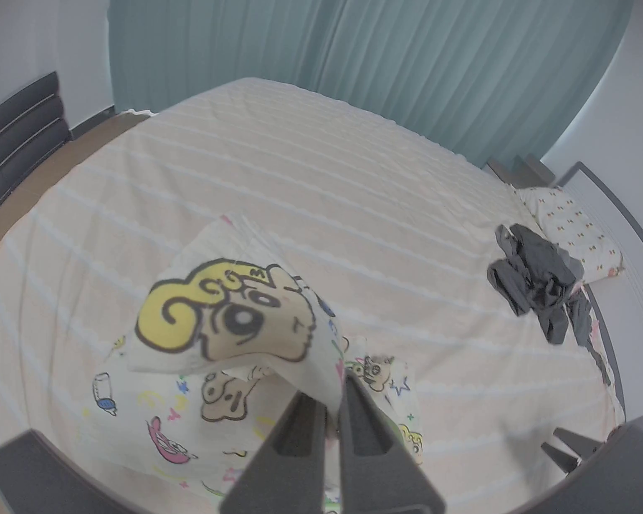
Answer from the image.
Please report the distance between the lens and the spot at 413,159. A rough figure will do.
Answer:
27 in
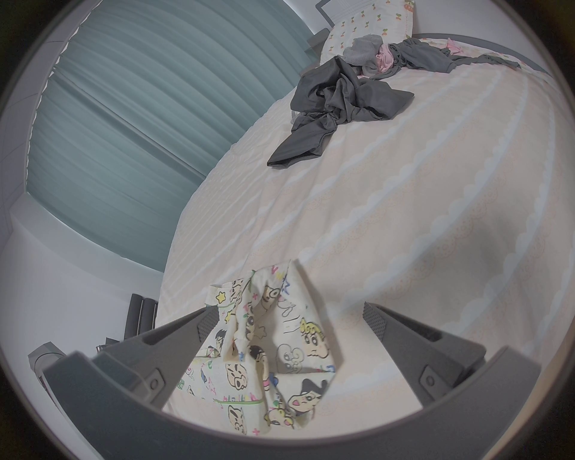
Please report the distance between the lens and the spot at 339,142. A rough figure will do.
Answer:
10 in
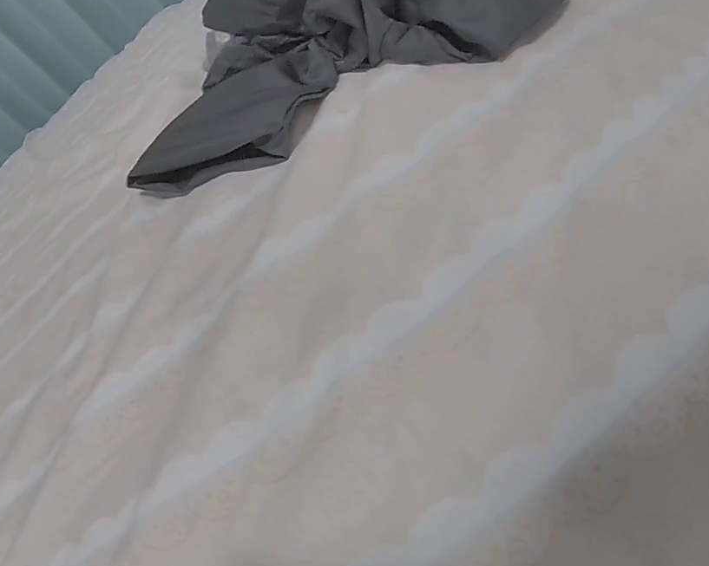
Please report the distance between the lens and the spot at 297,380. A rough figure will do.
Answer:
7 in
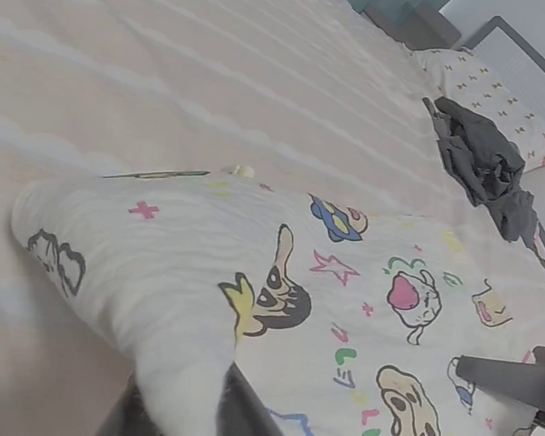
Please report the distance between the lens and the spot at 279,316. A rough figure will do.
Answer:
5 in
